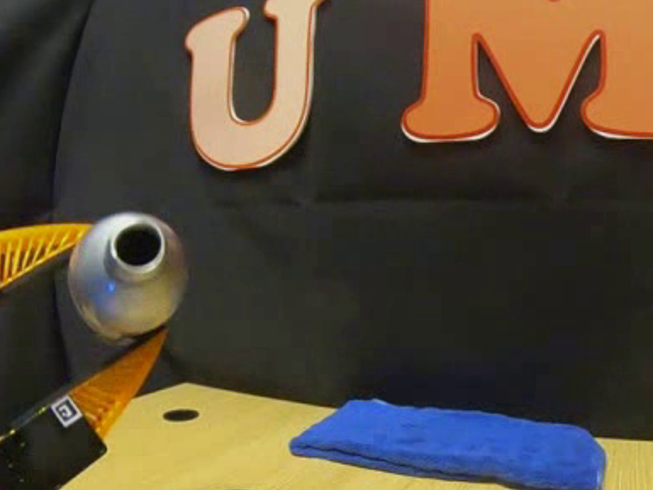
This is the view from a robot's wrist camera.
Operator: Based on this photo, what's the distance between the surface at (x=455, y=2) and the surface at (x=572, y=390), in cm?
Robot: 58.1 cm
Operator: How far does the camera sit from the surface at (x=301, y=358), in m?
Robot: 0.825 m
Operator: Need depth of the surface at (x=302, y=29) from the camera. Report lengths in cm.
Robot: 78.6 cm
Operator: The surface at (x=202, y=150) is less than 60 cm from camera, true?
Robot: no
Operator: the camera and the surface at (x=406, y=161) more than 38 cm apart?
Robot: yes
